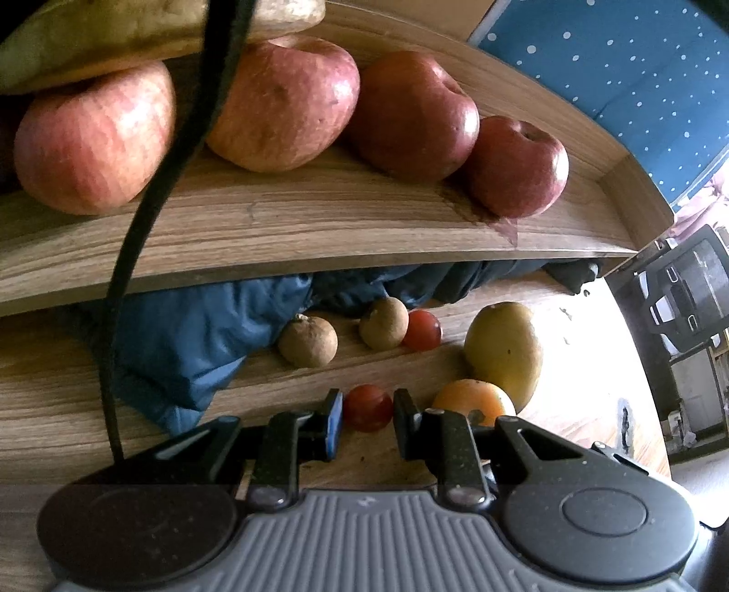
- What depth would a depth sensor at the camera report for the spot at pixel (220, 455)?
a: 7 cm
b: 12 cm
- a
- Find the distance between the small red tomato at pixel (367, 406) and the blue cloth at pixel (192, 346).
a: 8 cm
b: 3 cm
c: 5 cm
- a
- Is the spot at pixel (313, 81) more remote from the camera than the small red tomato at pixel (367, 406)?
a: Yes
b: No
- b
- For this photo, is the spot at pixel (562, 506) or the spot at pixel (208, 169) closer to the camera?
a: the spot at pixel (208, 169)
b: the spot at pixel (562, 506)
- b
